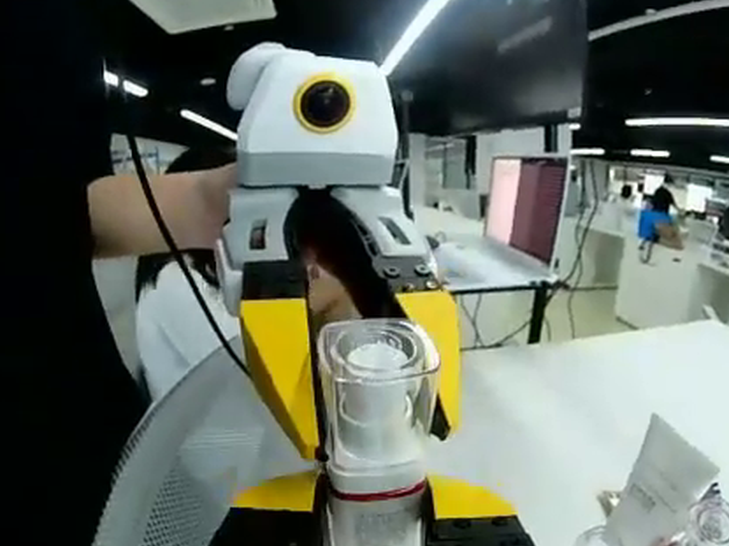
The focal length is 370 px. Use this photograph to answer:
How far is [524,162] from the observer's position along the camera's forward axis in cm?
76.5

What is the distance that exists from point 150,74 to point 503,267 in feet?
14.319

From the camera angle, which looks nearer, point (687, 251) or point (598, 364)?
point (598, 364)

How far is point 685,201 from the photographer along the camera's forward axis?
3426 millimetres

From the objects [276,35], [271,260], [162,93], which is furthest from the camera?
[162,93]

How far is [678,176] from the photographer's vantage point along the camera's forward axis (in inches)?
138.56

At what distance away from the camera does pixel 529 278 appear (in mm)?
678

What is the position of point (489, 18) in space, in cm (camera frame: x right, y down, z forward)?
(28.8, -62.2, 70.0)

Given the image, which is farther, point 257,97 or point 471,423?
point 471,423

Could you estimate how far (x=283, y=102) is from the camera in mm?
151

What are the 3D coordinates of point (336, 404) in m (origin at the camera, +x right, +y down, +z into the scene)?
(-0.007, 0.030, 0.082)

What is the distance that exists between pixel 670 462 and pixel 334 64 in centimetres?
27.0

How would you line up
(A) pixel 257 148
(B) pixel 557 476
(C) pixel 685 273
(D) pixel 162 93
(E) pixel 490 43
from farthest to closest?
(D) pixel 162 93
(C) pixel 685 273
(E) pixel 490 43
(B) pixel 557 476
(A) pixel 257 148

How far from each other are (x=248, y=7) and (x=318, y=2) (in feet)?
2.114

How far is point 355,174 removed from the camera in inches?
6.98

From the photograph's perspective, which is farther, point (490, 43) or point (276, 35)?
point (276, 35)

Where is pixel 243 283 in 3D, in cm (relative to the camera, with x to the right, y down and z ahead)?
(-4.2, 0.3, 12.4)

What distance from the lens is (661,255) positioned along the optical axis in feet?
6.780

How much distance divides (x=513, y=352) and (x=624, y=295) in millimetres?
2632

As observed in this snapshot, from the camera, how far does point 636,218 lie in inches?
98.78

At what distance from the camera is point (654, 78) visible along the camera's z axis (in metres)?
2.952

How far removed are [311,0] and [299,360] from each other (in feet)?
10.892

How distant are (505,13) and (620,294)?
9.100 ft
